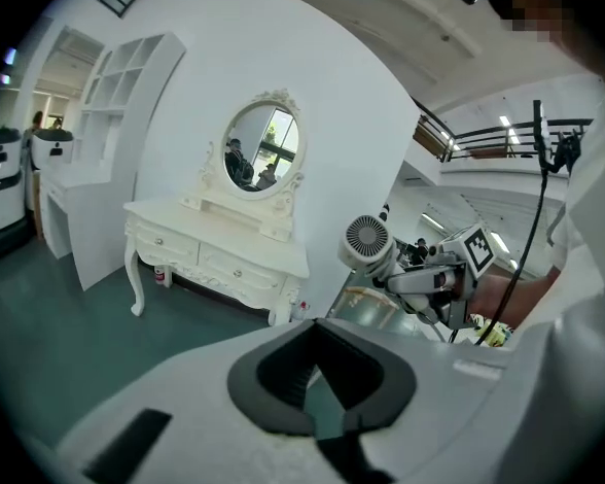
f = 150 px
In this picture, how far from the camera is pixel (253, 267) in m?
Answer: 0.645 meters.
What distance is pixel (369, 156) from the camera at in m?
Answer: 0.894 meters.
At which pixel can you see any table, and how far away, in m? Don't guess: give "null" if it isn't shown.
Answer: (213, 218), 0.825 meters
